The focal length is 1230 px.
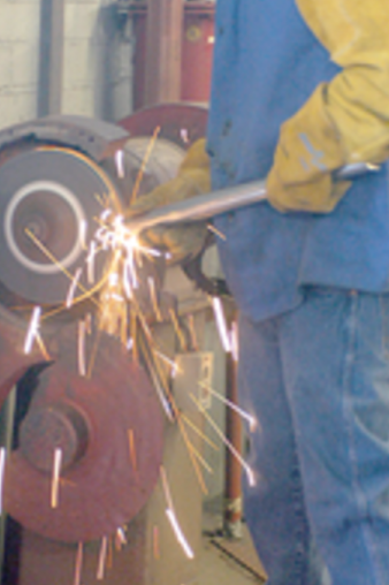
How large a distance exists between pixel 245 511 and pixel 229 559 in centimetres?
125

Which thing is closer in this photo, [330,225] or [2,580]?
[330,225]

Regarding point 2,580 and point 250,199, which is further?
point 2,580

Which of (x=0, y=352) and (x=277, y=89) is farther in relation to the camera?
(x=0, y=352)

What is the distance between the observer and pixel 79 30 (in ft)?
10.6

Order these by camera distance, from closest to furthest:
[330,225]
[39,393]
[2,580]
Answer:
[330,225]
[39,393]
[2,580]

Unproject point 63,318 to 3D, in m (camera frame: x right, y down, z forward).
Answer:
(-0.23, 0.05, 2.21)

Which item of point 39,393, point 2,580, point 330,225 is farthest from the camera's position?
point 2,580

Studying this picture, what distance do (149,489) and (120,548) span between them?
0.83 feet

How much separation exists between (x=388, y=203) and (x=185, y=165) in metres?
0.51

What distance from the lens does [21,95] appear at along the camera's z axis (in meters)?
2.98

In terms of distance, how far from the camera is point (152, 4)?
3185 mm

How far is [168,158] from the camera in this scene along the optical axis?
239 centimetres

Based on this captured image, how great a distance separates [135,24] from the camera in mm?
3354

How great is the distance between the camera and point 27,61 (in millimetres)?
2997

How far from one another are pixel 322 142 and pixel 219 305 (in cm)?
77

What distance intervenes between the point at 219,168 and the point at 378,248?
33 cm

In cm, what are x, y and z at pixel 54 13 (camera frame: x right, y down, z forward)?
(-35, -70, 303)

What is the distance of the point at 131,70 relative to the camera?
3.45 meters

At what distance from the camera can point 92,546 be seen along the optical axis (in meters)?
2.36

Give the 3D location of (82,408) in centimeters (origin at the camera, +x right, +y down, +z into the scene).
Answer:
(-19, 20, 214)

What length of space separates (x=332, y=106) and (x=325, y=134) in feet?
0.13

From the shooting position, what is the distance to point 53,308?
85.9 inches
